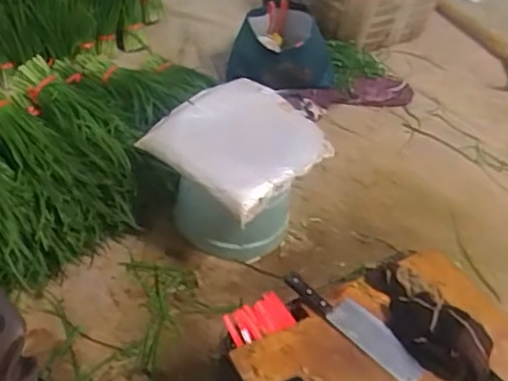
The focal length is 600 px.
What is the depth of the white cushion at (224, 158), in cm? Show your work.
Edges: (135, 143), (334, 152)
True size ≈ 44.8 cm
Size in pixels = sqrt((334 - 135)^2 + (152 - 143)^2) = 199 px
Distance from the camera = focal length * true size / size in pixels = 600 * 44.8 / 199 = 135.1 cm
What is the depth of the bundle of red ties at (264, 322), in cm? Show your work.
Edges: (228, 334), (286, 306)
True size ≈ 11.2 cm
Size in pixels = sqrt((286 - 228)^2 + (334 - 306)^2) = 64 px
Distance from the camera = focal length * true size / size in pixels = 600 * 11.2 / 64 = 105.0 cm
